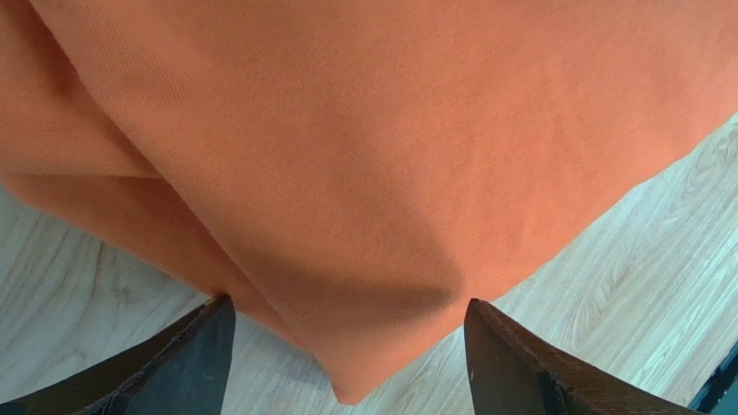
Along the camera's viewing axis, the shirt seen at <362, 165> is 122 mm out.
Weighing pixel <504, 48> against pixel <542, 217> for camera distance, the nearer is pixel <504, 48>.
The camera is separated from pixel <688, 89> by 156 mm.
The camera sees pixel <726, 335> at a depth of 355 mm.
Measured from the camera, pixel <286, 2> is 102 mm away.
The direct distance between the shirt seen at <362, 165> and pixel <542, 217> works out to 61 mm.
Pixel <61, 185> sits 115 mm from the camera.
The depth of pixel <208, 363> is 119 mm.
